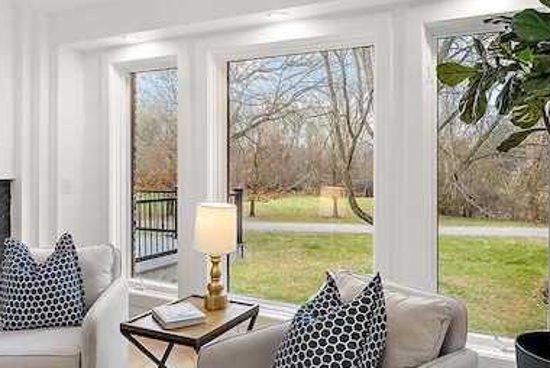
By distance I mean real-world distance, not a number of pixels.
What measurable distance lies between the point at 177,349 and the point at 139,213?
1.11 m

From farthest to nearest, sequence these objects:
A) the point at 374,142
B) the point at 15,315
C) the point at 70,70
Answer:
the point at 70,70
the point at 374,142
the point at 15,315

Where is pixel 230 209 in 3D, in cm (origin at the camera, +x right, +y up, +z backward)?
(-22, -12, -267)

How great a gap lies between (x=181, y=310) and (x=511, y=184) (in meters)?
1.77

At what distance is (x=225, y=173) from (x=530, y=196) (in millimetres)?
1854

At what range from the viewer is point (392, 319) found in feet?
6.38

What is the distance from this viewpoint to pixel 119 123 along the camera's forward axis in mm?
4103

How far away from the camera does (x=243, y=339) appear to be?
2085 mm

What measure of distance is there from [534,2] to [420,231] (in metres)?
1.25

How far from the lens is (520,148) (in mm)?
2804

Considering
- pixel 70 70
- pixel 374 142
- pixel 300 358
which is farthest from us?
pixel 70 70

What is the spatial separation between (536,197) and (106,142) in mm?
2917

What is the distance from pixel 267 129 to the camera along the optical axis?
353 cm

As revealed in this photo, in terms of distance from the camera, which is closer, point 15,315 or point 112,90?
point 15,315

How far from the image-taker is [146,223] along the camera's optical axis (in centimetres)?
409

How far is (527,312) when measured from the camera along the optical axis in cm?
282

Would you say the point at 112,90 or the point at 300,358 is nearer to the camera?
the point at 300,358

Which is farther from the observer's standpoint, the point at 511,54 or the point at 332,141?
the point at 332,141

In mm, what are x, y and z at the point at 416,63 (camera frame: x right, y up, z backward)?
(745, 642, -2888)

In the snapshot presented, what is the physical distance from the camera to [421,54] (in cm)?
288

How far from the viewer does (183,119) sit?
3651 mm

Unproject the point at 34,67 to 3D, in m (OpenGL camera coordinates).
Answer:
(-1.77, 0.85, -3.91)

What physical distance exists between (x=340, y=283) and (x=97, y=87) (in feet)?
9.03
